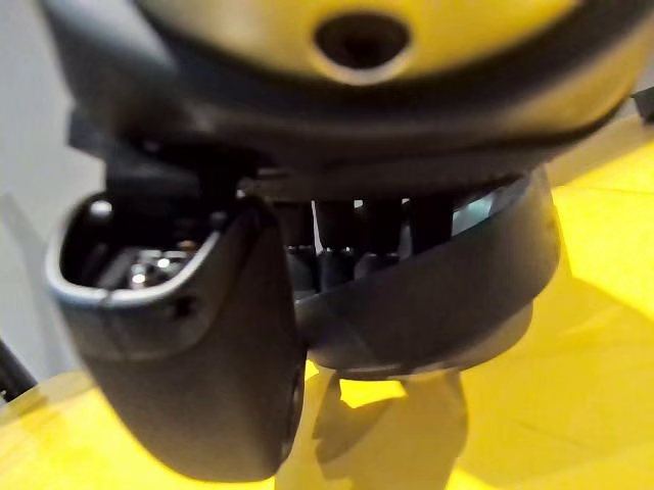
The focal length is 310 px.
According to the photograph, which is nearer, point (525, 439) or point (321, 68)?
point (321, 68)

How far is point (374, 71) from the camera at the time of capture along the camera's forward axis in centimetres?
4.8

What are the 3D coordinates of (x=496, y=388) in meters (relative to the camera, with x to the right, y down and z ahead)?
(0.053, 0.045, 0.101)

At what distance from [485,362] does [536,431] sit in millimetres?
22

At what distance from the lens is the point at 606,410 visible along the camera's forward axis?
86 mm

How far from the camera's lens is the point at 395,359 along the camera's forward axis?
0.326 feet

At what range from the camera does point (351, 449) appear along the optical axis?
11.3 centimetres

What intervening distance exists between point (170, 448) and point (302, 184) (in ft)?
0.20

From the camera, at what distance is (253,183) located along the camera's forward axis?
62mm

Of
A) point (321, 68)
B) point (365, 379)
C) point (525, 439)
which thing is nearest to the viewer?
point (321, 68)

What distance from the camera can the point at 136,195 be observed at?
0.187ft

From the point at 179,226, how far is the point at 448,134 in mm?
51

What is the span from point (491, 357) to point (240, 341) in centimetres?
8.5

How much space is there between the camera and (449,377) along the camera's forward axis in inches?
4.71

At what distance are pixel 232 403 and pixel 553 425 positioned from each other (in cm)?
8.9

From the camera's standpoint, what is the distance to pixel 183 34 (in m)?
0.04

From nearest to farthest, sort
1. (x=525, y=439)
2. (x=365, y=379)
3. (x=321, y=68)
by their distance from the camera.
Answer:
(x=321, y=68)
(x=525, y=439)
(x=365, y=379)

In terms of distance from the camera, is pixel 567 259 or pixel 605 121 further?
pixel 567 259

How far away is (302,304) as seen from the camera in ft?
0.33

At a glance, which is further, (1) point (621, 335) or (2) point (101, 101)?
(1) point (621, 335)

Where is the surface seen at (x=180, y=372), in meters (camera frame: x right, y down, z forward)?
(-0.028, 0.022, 0.055)

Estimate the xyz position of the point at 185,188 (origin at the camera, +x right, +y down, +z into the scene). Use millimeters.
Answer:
(-27, -11, 56)

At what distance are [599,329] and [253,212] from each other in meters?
0.12
